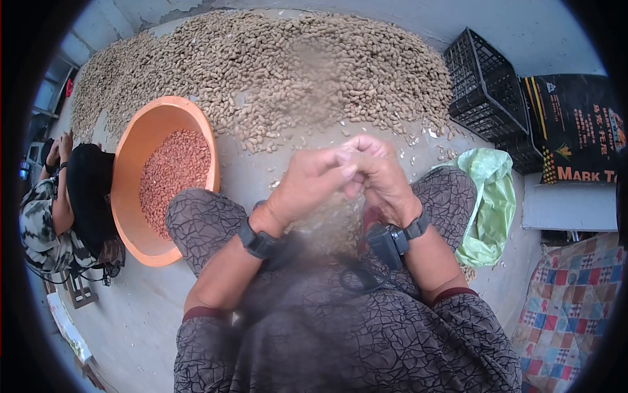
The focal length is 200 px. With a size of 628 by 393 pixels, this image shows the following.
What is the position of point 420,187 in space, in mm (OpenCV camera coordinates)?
(174, -22, 345)

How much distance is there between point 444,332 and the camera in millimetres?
183

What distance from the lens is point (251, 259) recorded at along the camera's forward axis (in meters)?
0.228

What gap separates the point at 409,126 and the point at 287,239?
655 millimetres

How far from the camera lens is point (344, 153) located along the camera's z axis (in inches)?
9.11

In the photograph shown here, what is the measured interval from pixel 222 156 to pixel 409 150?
0.671 m

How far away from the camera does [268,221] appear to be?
8.74 inches

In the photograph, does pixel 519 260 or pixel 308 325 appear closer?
pixel 308 325

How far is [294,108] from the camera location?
62.6 centimetres

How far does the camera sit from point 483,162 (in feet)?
1.561

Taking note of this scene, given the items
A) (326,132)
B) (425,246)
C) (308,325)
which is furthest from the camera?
(326,132)

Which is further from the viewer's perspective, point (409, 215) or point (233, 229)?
point (233, 229)

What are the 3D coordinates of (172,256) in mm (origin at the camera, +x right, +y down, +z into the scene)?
(-389, 143, 383)

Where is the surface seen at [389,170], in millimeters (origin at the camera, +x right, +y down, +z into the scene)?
(73, -34, 225)

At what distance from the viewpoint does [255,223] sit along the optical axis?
0.733 ft

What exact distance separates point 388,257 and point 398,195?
0.548 ft

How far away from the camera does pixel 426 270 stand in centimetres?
27.4

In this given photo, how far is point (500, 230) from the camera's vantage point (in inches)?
20.50

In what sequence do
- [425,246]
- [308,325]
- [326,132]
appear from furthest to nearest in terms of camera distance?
1. [326,132]
2. [425,246]
3. [308,325]

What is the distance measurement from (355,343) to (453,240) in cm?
24.7

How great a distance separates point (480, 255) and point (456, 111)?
0.576 m

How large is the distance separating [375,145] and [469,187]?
196mm
